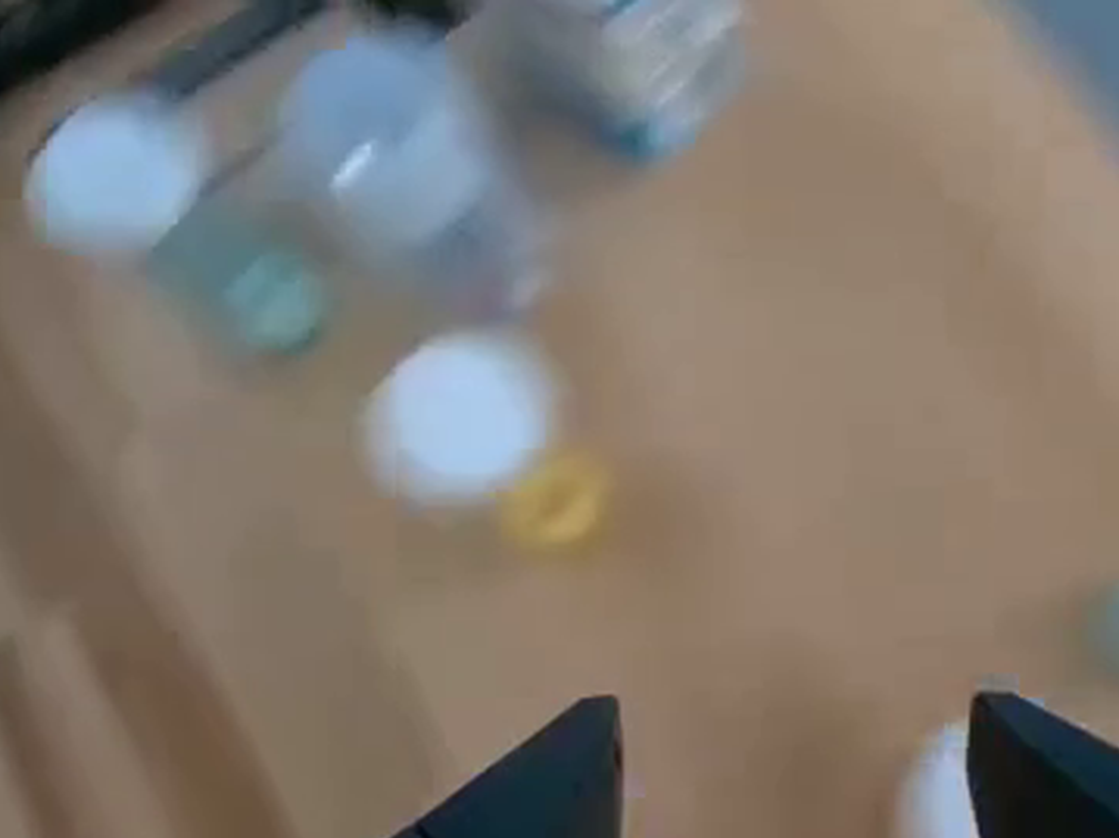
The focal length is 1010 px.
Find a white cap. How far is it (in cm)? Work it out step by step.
Location: (123, 160)
Edge pixels: (63, 123), (169, 228)
Apparent size = √((169 − 63)² + (228 − 123)²) = 149 px
True size ≈ 2.7 cm
Distance from the camera = focal length × true size / apparent size = 1010 × 2.7 / 149 = 18.3 cm
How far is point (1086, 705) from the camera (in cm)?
20.5
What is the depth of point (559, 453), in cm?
22.7
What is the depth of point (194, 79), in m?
0.427
